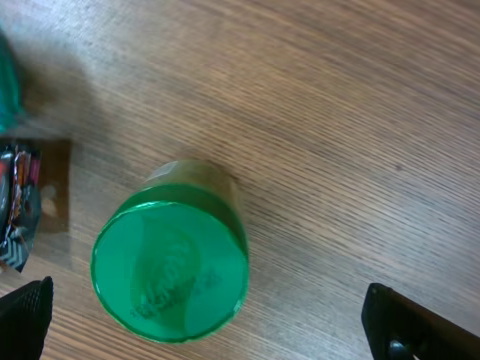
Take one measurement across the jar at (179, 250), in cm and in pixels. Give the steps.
Physical span ≈ 6.3 cm
Edge pixels: (92, 250), (248, 250)
Span in pixels = 248 - 92 = 156 px
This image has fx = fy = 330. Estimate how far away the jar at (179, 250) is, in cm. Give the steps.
Distance from the camera = focal length × physical span / span in pixels = 330 × 6.3 / 156 = 13.3 cm
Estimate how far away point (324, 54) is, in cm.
18.3
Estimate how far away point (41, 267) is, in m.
0.234
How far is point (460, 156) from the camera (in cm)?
19.2
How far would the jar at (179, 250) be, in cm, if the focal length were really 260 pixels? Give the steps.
Distance from the camera = focal length × physical span / span in pixels = 260 × 6.3 / 156 = 10.5 cm
